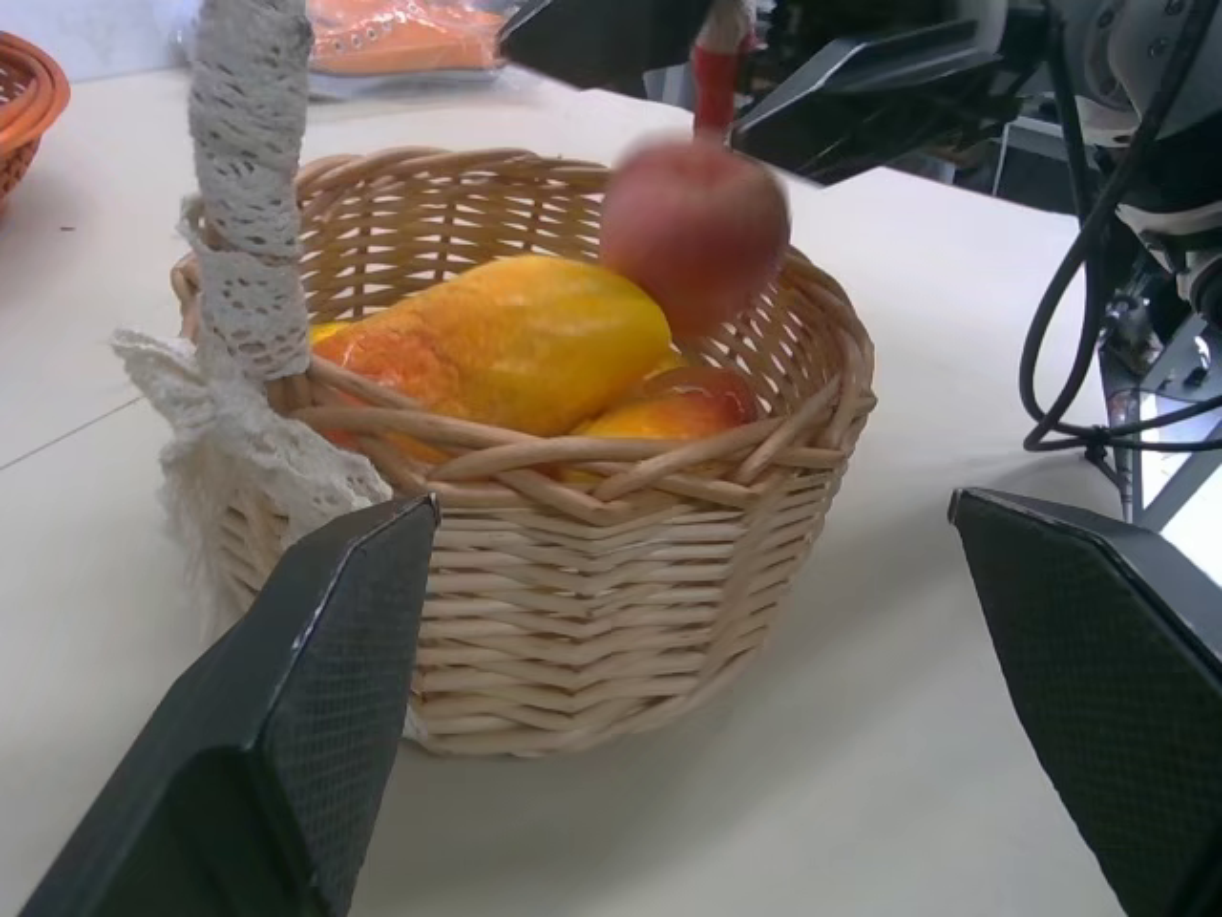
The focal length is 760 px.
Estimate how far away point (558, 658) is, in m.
0.17
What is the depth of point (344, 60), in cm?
64.2
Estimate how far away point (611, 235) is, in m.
0.24
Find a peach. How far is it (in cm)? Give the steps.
Location: (695, 232)
Edges: (625, 158), (760, 290)
Size in pixels = sqrt((760 - 625)**2 + (290 - 158)**2) = 189 px
Actual size ~ 6.0 cm
Distance from the camera = focal length * actual size / size in pixels = 760 * 6.0 / 189 = 24.1 cm
